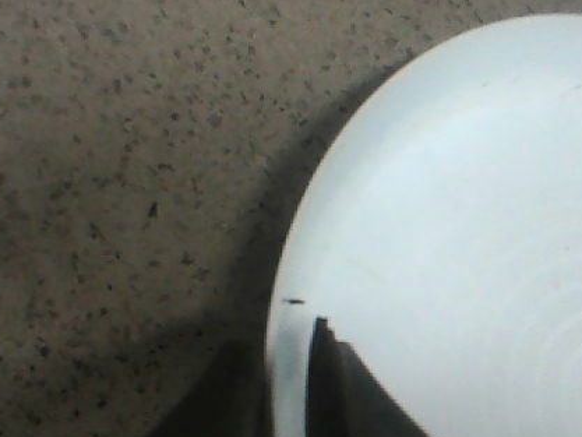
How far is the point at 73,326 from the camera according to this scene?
0.472 feet

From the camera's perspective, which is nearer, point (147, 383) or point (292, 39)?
point (147, 383)

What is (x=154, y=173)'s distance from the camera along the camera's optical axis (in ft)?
0.519

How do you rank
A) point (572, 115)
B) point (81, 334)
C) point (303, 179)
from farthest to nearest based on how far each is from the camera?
point (572, 115) → point (303, 179) → point (81, 334)

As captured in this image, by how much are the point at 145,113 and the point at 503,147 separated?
0.304 ft

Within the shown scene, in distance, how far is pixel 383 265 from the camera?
0.163 meters

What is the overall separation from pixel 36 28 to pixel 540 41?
12.7 centimetres

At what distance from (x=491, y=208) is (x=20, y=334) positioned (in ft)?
0.381

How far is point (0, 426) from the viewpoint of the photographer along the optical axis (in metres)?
0.135

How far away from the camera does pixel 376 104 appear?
0.167 metres

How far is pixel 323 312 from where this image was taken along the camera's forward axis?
0.156 m

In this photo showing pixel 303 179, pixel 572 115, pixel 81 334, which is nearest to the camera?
pixel 81 334

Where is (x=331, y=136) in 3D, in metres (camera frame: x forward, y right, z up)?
(0.172, 0.010, 0.021)

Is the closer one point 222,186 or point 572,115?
point 222,186

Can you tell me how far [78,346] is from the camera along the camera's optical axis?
5.63 inches

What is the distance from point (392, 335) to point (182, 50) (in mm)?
86

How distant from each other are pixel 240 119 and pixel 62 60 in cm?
4.3

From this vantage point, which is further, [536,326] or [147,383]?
[536,326]

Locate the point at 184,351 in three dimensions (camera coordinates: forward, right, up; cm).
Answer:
(14.8, -2.3, -2.9)

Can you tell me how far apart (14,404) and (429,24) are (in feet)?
0.460

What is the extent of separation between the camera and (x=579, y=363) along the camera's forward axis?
166mm

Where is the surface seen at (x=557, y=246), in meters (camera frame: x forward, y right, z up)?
(0.178, 0.069, -0.007)

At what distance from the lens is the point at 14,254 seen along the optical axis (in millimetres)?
145
